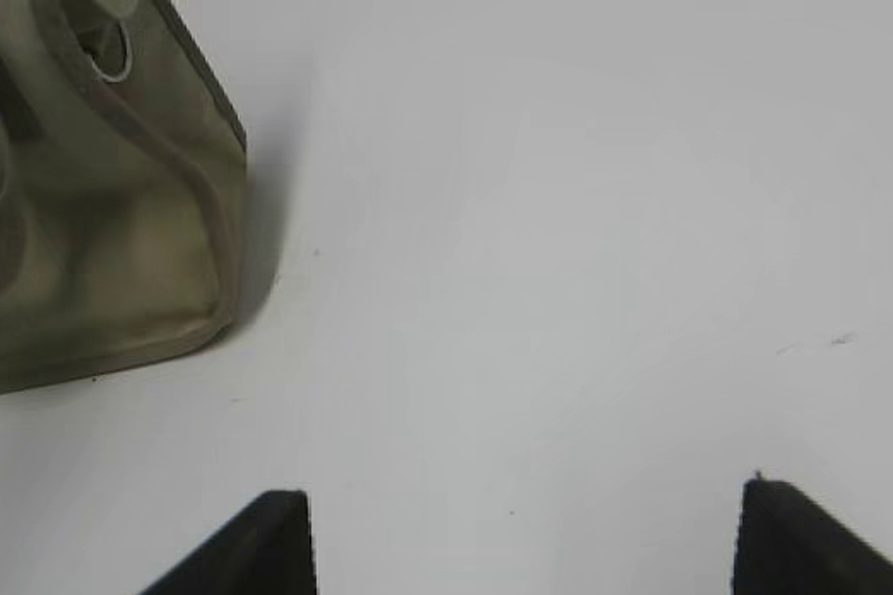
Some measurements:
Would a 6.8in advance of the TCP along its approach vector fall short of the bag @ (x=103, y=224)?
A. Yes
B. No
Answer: A
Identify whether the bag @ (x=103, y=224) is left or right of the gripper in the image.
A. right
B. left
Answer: B
